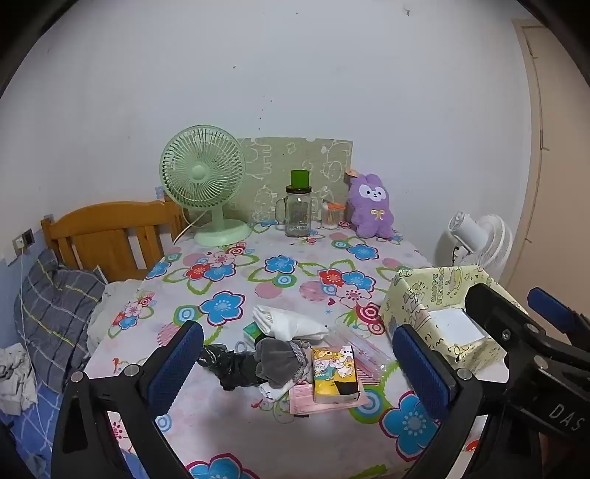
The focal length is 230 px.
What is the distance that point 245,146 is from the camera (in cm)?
64.3

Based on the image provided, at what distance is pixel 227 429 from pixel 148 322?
0.240 meters

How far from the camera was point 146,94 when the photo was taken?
0.495m

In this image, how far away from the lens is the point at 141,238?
71.4 centimetres

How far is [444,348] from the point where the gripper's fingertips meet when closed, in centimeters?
16.6

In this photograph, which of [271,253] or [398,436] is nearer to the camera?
[398,436]

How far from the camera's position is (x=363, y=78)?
1.798 ft

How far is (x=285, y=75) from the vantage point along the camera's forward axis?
537 mm

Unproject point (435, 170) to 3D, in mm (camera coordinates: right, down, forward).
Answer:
(528, -335, 707)

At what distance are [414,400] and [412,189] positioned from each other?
738mm

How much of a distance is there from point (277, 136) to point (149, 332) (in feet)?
2.067

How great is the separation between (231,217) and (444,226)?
2.816 feet

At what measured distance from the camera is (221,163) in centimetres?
46.2

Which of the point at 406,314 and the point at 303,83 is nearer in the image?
the point at 406,314

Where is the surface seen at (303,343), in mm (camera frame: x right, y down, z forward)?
(8, 109, 273)

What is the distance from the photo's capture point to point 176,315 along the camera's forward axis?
34.8 cm

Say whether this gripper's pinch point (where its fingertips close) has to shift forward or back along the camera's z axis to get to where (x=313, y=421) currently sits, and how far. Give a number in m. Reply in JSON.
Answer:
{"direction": "forward", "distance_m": 0.075}

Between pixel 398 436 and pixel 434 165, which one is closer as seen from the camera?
pixel 398 436

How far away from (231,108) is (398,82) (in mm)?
572

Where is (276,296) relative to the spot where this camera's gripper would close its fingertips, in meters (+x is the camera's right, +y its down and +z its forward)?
(-0.039, 0.036, 0.279)

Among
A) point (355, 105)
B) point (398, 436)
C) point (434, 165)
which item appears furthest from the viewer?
point (434, 165)

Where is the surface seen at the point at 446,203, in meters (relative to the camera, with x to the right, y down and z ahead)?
(0.615, -0.224, 0.771)

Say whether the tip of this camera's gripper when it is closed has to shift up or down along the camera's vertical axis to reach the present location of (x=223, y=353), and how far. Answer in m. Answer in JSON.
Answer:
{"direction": "down", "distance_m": 0.080}

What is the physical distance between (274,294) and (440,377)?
0.363 meters

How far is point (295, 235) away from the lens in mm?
645

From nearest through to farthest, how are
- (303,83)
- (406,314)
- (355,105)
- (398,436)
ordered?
(398,436)
(406,314)
(303,83)
(355,105)

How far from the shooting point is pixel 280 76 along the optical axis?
0.538m
